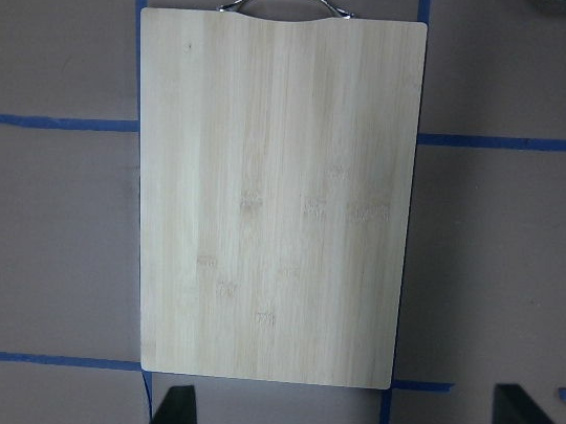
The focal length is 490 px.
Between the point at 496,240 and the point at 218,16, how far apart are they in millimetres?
316

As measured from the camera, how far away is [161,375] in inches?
19.26

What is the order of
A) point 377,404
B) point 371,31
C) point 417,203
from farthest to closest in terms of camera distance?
point 377,404 → point 417,203 → point 371,31

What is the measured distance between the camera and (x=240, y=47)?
0.421m

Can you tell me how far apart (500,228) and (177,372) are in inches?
13.18

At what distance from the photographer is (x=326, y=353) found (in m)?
0.460

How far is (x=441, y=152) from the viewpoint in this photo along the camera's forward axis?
0.429m

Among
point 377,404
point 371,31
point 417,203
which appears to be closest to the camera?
point 371,31

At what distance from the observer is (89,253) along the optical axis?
1.557ft

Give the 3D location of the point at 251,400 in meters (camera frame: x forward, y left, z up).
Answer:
(0.486, 0.032, -0.190)

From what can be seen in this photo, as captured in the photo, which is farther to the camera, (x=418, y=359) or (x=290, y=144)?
(x=418, y=359)

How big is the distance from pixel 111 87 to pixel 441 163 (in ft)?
0.995

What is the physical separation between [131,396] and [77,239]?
0.169 meters

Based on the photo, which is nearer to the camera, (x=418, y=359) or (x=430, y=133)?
(x=430, y=133)

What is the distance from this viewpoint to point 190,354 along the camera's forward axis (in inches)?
18.55

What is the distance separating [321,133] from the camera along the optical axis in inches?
16.78

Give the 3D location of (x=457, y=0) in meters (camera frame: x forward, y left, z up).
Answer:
(0.407, -0.147, 0.178)

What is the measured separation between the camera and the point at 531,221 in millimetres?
431

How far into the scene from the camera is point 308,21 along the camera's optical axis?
41.4cm

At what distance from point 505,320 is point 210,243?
0.287 m

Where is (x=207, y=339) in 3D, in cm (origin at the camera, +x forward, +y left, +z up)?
(46.7, 7.3, -12.3)

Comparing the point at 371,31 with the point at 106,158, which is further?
the point at 106,158

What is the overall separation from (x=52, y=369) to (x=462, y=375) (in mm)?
410
